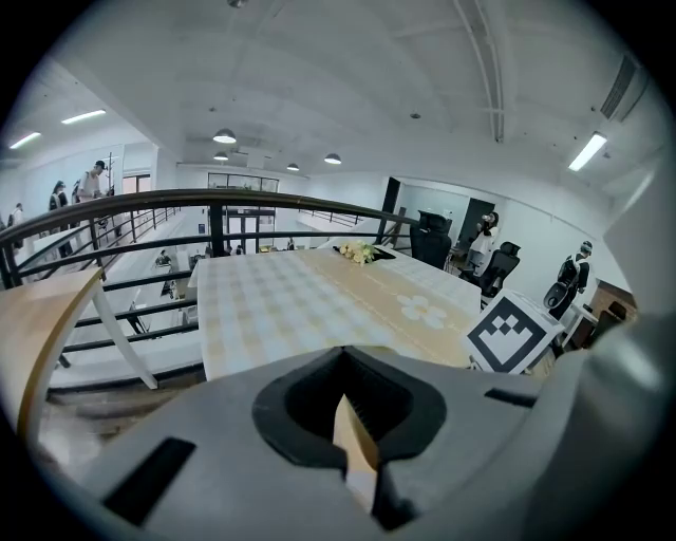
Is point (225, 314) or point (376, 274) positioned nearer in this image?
point (225, 314)

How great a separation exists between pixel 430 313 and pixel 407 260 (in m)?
0.597

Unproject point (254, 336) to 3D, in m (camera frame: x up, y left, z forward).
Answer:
(-0.133, 0.168, 0.274)

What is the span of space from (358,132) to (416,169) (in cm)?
219.5

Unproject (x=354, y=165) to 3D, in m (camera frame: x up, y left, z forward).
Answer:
(3.639, -0.487, 5.061)

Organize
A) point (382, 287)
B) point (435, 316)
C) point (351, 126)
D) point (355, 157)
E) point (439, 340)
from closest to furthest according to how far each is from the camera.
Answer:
point (439, 340) → point (435, 316) → point (382, 287) → point (351, 126) → point (355, 157)

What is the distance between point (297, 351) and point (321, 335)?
64 millimetres

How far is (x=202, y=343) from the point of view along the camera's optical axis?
0.222 m

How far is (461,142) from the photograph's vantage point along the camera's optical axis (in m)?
2.672

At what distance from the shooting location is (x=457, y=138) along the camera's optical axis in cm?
269.8

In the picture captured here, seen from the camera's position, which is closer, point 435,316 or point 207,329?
point 207,329

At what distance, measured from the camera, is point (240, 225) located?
6725 mm

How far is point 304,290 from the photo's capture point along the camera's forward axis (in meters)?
0.468

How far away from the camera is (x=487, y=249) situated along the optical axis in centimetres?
195.4

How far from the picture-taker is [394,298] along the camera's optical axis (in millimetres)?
519

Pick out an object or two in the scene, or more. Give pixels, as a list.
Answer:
- container (355, 443)

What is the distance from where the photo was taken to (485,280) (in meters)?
1.860

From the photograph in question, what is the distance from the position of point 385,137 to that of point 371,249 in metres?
5.122
